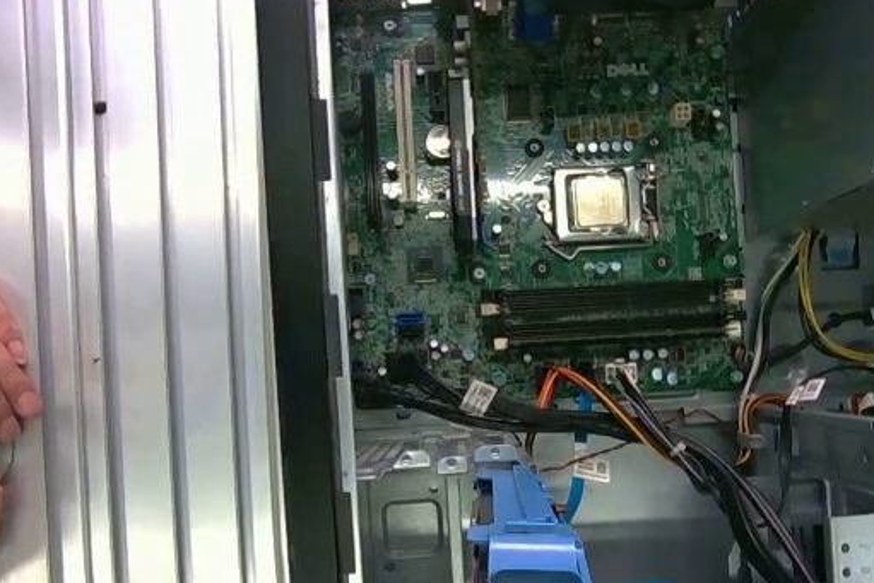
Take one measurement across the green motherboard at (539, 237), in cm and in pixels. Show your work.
Physical size: about 21.3 cm
Opposite edges: (535, 31), (543, 370)
Size in pixels = sqrt((543 - 535)^2 + (370 - 31)^2) = 339 px
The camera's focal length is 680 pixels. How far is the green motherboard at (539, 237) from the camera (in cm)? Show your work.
Depth = focal length * physical size / size in pixels = 680 * 21.3 / 339 = 42.7 cm
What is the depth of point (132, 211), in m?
0.433
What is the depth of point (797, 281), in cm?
41.4
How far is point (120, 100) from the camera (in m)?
0.434
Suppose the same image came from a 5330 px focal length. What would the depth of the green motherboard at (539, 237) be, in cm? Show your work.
Depth = focal length * physical size / size in pixels = 5330 * 21.3 / 339 = 334.9 cm
